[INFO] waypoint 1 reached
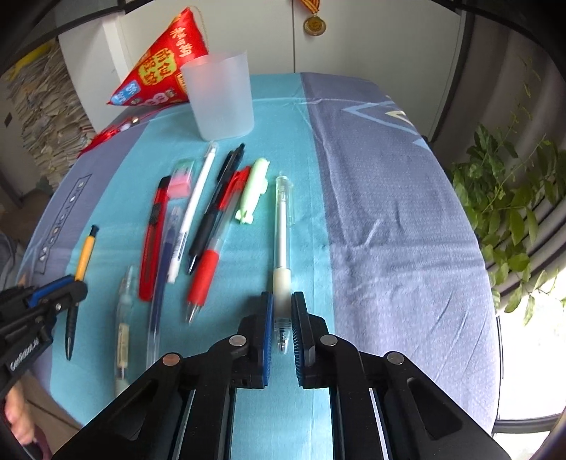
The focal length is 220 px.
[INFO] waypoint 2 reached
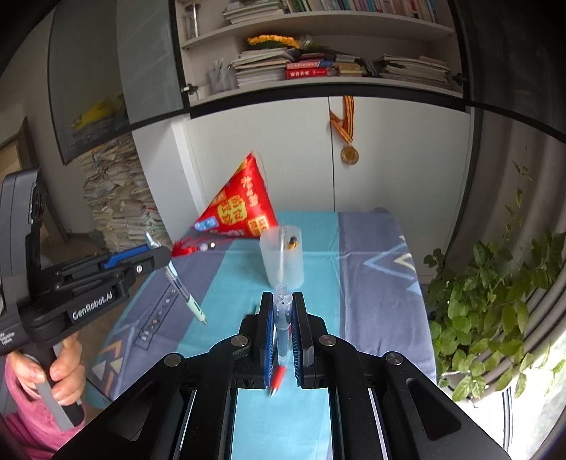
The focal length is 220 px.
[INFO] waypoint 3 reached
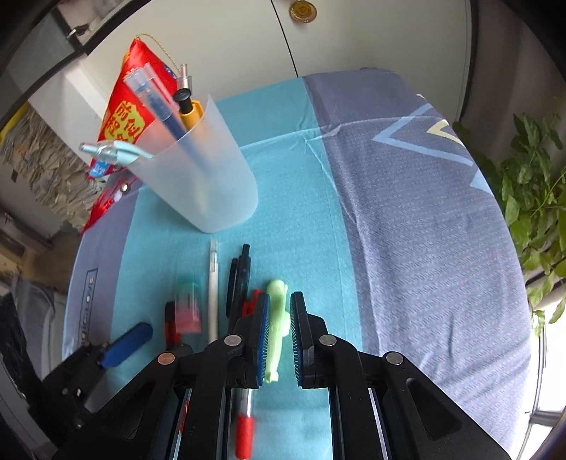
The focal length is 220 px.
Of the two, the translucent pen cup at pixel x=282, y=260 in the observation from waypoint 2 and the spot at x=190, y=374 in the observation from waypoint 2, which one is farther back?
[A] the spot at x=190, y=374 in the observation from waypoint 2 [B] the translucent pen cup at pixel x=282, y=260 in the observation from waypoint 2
B

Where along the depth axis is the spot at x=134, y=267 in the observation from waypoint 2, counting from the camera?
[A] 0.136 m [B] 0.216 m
A

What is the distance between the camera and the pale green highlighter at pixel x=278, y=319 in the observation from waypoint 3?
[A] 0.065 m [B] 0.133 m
B

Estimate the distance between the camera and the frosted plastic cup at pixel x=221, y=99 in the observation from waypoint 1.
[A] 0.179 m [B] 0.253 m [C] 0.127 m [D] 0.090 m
A

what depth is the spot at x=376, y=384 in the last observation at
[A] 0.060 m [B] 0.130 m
A

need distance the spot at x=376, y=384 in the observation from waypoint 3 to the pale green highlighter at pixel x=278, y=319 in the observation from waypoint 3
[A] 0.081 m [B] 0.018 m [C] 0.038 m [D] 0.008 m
A

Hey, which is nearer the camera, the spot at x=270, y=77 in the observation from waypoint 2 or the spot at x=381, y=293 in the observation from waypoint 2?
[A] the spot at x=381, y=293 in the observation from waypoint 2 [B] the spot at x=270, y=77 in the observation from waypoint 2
A

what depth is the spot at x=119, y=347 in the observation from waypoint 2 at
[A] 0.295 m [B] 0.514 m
A

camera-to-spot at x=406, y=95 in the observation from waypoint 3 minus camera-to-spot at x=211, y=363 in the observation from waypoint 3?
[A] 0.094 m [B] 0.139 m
B

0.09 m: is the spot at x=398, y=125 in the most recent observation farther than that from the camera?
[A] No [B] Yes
B

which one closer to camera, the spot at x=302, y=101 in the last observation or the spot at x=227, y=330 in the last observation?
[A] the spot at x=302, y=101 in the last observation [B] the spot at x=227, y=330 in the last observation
B

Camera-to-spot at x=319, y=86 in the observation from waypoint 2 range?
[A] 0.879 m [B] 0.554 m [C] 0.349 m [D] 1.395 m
B

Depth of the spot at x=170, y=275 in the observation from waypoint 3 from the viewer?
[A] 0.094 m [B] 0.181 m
B

